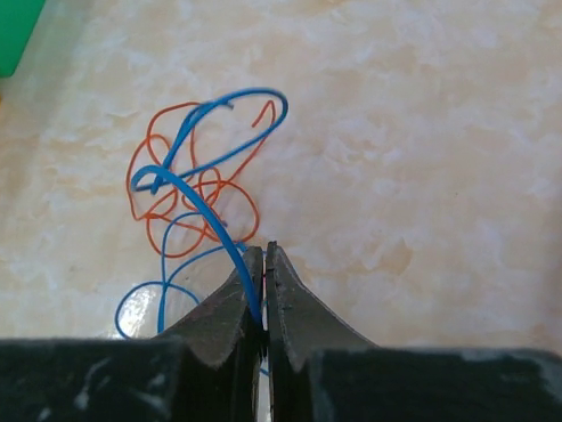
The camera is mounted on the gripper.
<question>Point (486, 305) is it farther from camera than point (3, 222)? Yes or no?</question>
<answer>No.</answer>
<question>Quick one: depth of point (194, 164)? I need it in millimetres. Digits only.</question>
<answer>298</answer>
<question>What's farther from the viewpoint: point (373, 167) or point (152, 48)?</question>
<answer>point (152, 48)</answer>
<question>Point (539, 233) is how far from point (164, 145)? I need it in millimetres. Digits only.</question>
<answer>239</answer>
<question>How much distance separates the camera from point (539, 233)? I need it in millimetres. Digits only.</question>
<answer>247</answer>
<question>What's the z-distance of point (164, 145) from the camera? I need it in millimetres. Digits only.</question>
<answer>308</answer>
